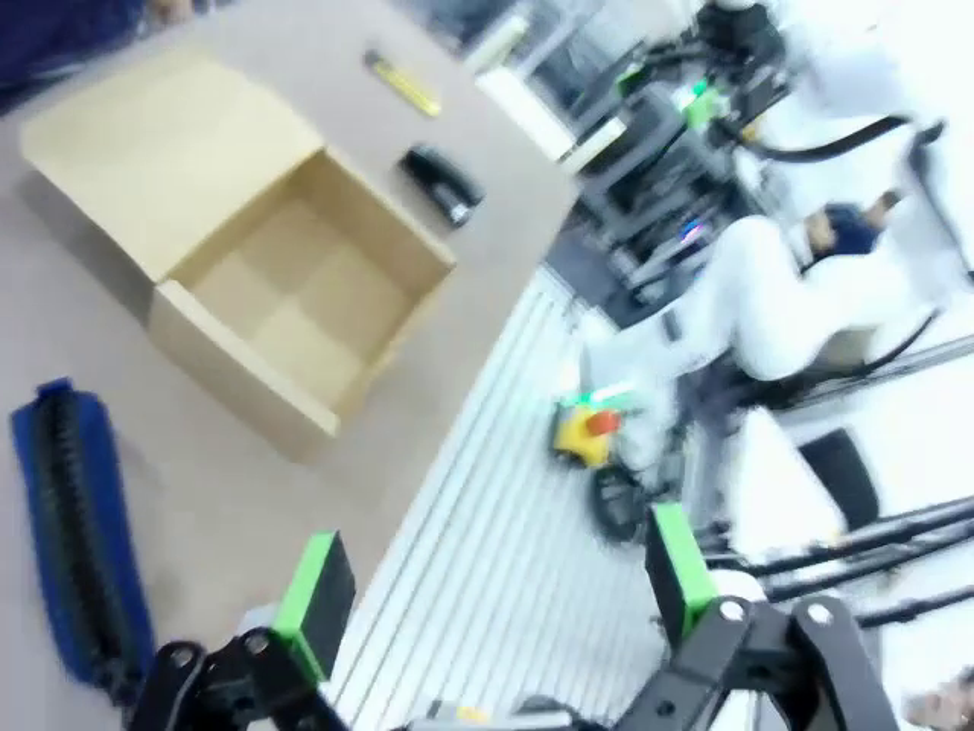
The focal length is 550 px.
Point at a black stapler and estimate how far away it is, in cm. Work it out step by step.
Position in the image: (439, 183)
Edge pixels: (410, 147), (471, 214)
Apparent size = sqrt((471 - 410)^2 + (214 - 147)^2) = 91 px
True size: about 11.8 cm
Depth = focal length * true size / apparent size = 550 * 11.8 / 91 = 71.3 cm
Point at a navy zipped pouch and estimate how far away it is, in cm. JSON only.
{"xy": [76, 533], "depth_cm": 25.5}
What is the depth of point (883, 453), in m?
1.88
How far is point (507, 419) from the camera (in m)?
0.83
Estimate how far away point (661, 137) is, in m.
2.07
